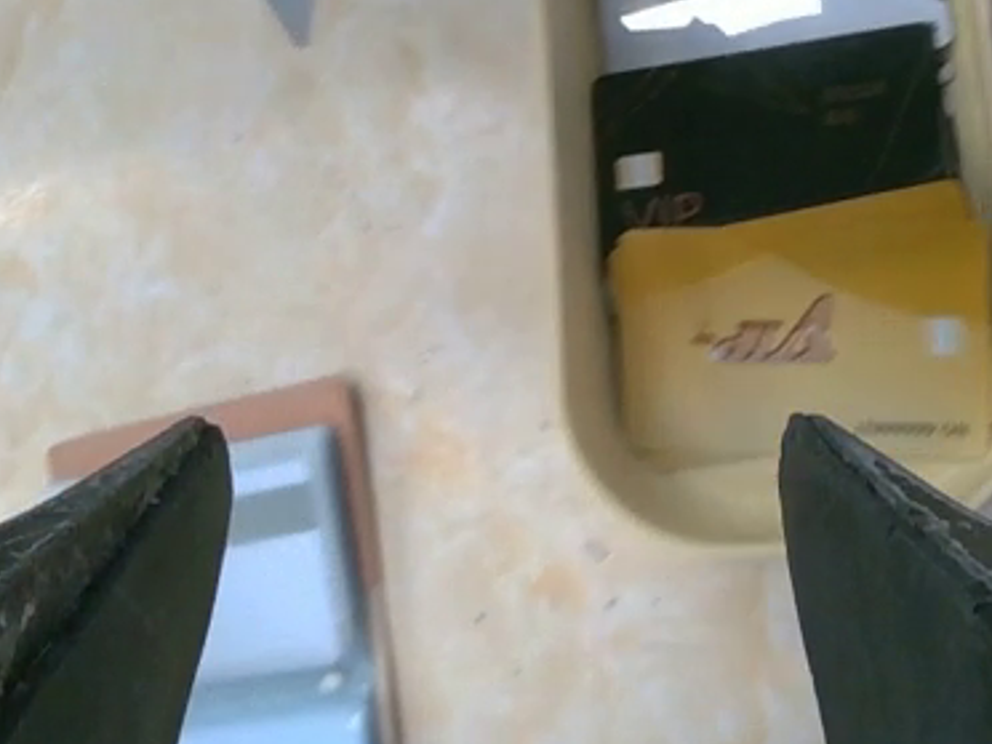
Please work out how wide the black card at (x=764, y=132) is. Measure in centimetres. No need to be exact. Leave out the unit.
4
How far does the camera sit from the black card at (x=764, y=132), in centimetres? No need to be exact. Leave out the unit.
28
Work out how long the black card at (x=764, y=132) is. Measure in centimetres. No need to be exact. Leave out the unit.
8
